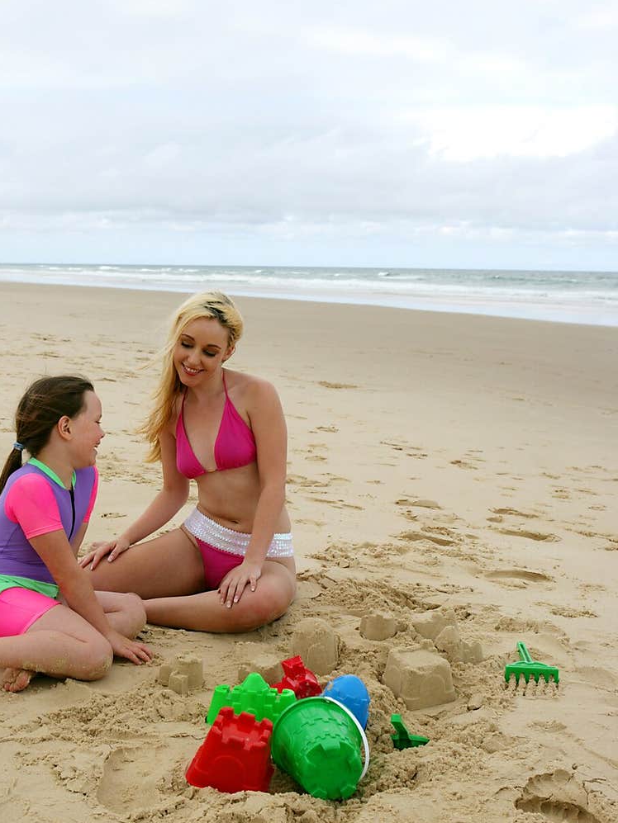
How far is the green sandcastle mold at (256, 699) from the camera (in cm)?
236.1
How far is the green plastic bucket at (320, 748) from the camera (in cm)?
218.8
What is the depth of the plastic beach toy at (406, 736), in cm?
248.2
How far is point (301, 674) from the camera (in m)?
2.60
